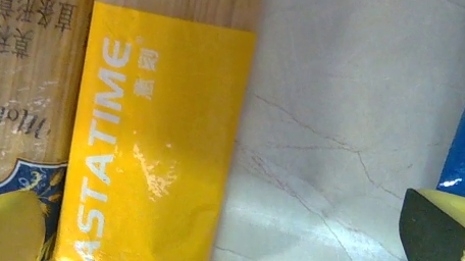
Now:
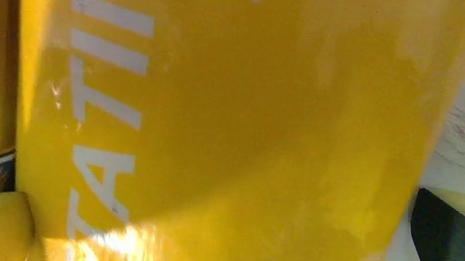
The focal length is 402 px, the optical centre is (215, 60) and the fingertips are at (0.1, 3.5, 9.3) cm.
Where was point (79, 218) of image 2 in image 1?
[87, 189]
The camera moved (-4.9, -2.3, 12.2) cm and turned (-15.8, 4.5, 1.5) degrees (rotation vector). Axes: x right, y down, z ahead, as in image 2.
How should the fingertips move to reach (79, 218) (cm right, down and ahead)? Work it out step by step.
Same point in image 1: (87, 189)
Lens distortion: small
With the camera's turn undone = (87, 189) rotated by (15.8, -4.5, -1.5) degrees = (60, 79)
Shift in y = 79 - 218 = -139 px
Pixels from centre = 79 - 60 = 19 px
Depth = (focal length * move down - pixels from centre * move ahead) / shift = (402 * (-2.3) - 19 * 12.2) / (-139) = (-924.6 - 231.8) / (-139) = -1156.4 / (-139) = 8.3 cm
Right of the camera = (x - centre x) * depth / focal length = (79 - 215) * 8.3 / 402 = -2.8 cm
Down from the camera = (y - centre y) * depth / focal length = (218 - 60) * 8.3 / 402 = 3.3 cm
From the fingertips = (right, down, depth) - fingertips = (-2.8, 3.3, 8.3) - (0.1, 3.5, 9.3) = (-2.9, -0.2, -1.0) cm
Between the fingers? maybe
